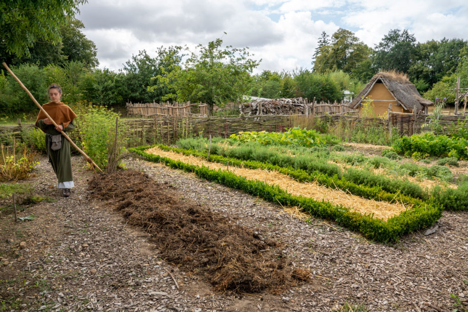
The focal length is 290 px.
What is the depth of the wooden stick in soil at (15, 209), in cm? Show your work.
Opposite edges: (13, 193), (16, 221)
Real span: about 37.0 cm
Span in the image = sqrt((16 - 13)^2 + (221 - 193)^2) = 28 px
Distance = focal length * real span / span in the image = 290 * 37.0 / 28 = 383.2 cm
